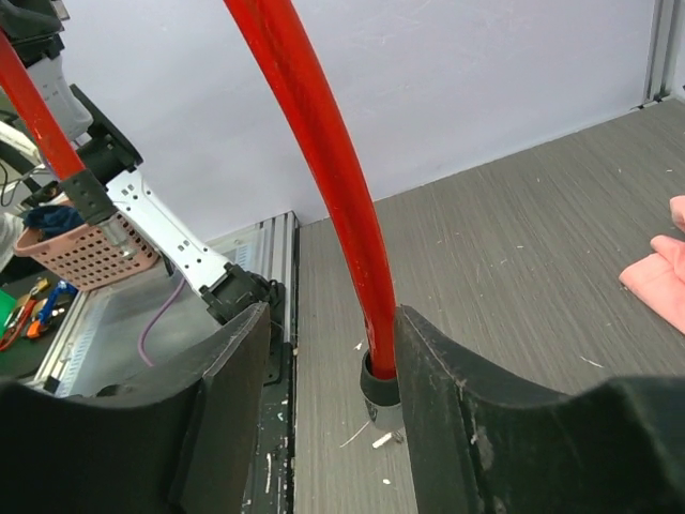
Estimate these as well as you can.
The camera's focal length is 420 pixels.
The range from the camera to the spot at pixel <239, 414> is 4.1 inches.
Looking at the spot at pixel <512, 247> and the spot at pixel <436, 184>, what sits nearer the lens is the spot at pixel <512, 247>.
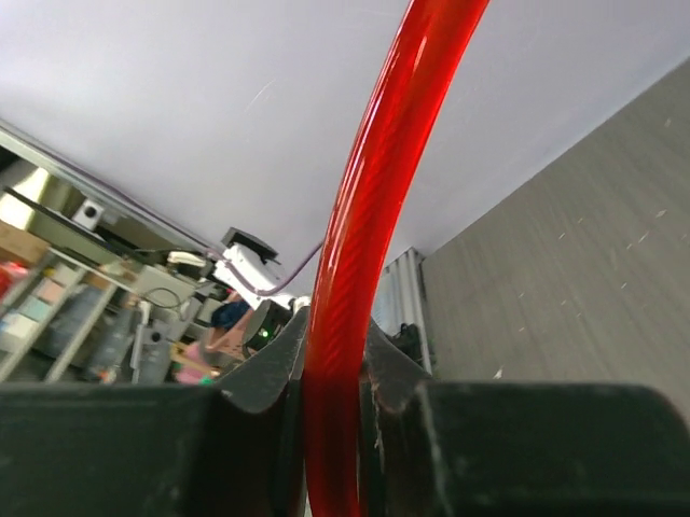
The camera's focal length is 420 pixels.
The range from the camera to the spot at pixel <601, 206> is 22.9 inches.
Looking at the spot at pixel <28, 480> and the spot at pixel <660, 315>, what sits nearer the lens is the spot at pixel <28, 480>.
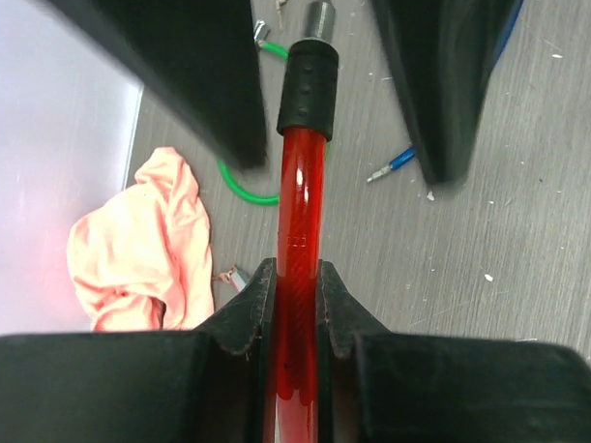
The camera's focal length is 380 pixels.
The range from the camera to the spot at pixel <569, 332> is 14.2 inches.
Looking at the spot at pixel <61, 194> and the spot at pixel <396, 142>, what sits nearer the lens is the spot at pixel <396, 142>.
